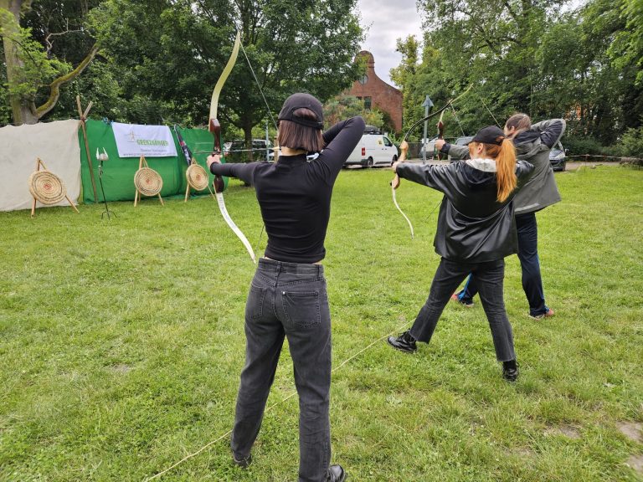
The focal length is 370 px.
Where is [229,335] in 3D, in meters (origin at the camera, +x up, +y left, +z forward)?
(-0.84, 0.81, 3.28)

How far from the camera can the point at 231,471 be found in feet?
6.42

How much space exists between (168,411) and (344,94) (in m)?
28.8

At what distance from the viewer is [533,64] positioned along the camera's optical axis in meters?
20.5

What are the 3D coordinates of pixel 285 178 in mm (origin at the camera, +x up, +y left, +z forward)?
(253, 148, 1507)

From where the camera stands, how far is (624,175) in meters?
12.7

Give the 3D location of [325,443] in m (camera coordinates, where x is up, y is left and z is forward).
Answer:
(-0.91, -0.02, 1.67)

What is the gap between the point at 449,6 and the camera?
21.2m

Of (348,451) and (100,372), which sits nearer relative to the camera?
(348,451)

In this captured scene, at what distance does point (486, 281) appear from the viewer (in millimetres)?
2641

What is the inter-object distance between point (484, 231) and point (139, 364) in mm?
2724

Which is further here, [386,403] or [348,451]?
[386,403]

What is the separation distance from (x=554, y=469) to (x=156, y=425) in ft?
7.33

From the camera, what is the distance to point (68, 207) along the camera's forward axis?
8492mm

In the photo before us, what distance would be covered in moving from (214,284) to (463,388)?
2958 millimetres

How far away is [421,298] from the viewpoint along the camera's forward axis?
4133 millimetres

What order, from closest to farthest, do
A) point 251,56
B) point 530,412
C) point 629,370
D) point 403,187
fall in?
point 530,412 < point 629,370 < point 251,56 < point 403,187

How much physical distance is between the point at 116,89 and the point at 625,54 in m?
16.8

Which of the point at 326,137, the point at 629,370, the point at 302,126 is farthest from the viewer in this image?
the point at 629,370

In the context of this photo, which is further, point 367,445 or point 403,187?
point 403,187

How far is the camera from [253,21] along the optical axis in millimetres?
10414

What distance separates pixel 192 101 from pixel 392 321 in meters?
10.4

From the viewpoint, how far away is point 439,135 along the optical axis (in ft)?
11.4
